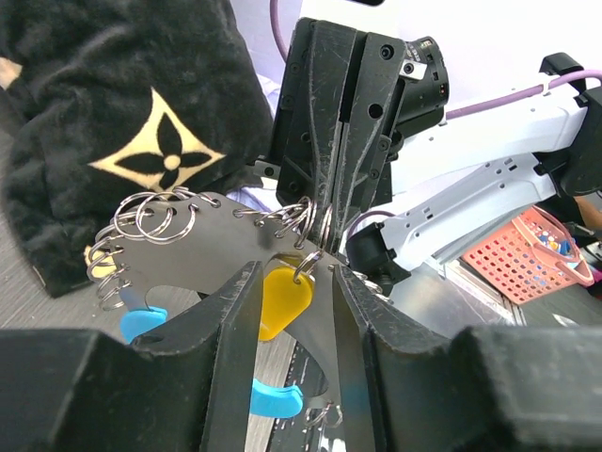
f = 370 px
<question>Judge whether pixel (118, 346) lies more than 66 millimeters away from the camera.</question>
<answer>No.</answer>
<question>How far from the camera would you say pixel (154, 20) is?</question>
<answer>Roughly 392 millimeters.</answer>
<question>Which is the far one, pixel (342, 31) or pixel (540, 223)?</question>
<answer>Pixel (540, 223).</answer>
<question>If I'm looking through this camera, how far away is pixel (72, 150)?</question>
<answer>Roughly 390 millimeters.</answer>
<question>how far away is pixel (540, 223) from pixel (72, 150)</question>
<answer>Roughly 1066 millimeters.</answer>
<question>Can you estimate how far pixel (500, 296) is from pixel (426, 46)?</question>
<answer>Roughly 841 millimeters.</answer>
<question>Based on this photo, what's the distance between pixel (342, 31) and pixel (154, 20)?</question>
<answer>Roughly 296 millimeters.</answer>
